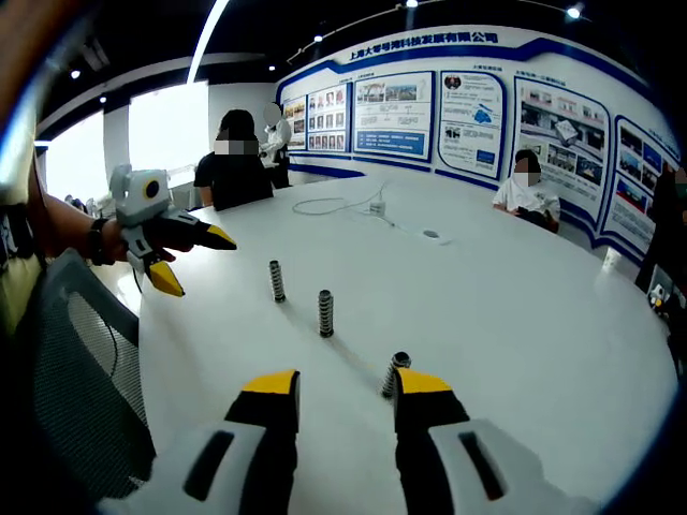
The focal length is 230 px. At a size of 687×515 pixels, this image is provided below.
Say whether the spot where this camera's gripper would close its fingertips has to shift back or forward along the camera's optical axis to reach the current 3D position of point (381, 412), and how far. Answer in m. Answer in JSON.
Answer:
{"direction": "forward", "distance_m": 0.038}

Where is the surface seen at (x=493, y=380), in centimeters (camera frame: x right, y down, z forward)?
(15.4, 12.3, 17.9)

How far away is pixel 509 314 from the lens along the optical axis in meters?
0.26

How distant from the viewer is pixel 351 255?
402mm

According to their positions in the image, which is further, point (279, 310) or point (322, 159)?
point (322, 159)

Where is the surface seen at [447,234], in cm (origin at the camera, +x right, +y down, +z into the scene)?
(24.2, -7.3, 51.0)

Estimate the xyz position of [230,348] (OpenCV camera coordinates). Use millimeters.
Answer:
(-131, 93, 215)

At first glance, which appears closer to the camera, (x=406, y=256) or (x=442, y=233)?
(x=406, y=256)

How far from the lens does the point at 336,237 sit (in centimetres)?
47.3

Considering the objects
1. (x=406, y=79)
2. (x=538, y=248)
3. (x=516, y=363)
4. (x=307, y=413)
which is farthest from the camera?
(x=406, y=79)

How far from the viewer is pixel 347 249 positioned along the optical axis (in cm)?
42.4

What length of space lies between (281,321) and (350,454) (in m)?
0.17

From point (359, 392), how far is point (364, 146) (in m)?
3.03

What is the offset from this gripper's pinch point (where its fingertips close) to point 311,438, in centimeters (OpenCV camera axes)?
(-3.3, 7.8, 1.5)

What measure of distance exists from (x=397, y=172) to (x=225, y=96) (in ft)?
12.61

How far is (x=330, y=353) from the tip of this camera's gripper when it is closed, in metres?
0.10

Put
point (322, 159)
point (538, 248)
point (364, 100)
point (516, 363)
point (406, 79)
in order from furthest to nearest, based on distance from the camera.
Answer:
point (322, 159) > point (364, 100) > point (406, 79) > point (538, 248) > point (516, 363)

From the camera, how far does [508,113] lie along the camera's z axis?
125.5 centimetres

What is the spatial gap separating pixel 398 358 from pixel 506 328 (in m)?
0.20

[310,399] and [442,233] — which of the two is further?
[442,233]

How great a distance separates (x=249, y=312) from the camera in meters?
0.27

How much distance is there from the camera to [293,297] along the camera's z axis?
298 mm

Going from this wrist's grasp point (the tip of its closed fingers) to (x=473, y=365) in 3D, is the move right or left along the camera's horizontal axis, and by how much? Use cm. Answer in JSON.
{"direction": "right", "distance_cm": 13.3}

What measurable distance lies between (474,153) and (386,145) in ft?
3.63

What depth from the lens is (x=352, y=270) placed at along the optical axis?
1.184ft

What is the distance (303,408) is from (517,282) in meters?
0.41

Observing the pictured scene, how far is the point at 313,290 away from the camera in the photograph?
31.3 cm
